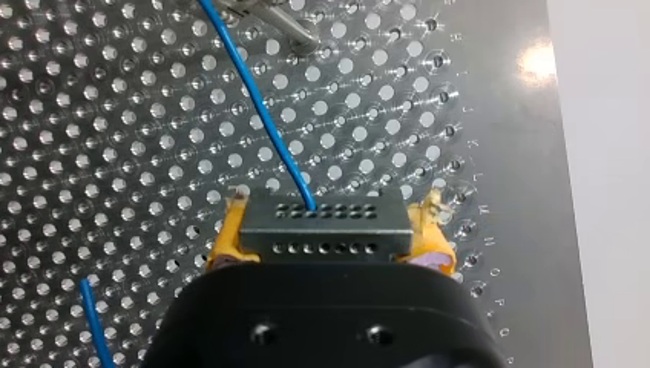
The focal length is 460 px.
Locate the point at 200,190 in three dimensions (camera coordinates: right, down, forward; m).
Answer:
(-0.080, 0.001, 0.296)

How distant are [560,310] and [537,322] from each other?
1.5 centimetres

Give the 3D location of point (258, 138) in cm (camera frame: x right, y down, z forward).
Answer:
(-4.0, -3.1, 28.4)

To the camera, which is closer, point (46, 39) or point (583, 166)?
point (583, 166)

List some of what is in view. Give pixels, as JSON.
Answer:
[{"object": "grey connector", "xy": [307, 239]}, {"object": "blue cable", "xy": [262, 108]}]

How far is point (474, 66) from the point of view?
26.0 cm

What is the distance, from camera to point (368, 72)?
0.267 m

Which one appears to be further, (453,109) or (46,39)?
(46,39)

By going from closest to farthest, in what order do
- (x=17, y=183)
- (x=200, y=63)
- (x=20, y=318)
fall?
1. (x=200, y=63)
2. (x=17, y=183)
3. (x=20, y=318)

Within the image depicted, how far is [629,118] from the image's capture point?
260 mm

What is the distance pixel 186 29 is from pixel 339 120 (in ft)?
0.350

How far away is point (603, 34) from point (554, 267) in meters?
0.135

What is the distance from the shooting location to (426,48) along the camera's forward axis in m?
0.261

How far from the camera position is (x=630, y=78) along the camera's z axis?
0.840ft

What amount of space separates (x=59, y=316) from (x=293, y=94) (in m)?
0.232

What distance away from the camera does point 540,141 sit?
0.263 metres

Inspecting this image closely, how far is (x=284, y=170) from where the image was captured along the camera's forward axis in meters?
0.286

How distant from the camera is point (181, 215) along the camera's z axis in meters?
0.301
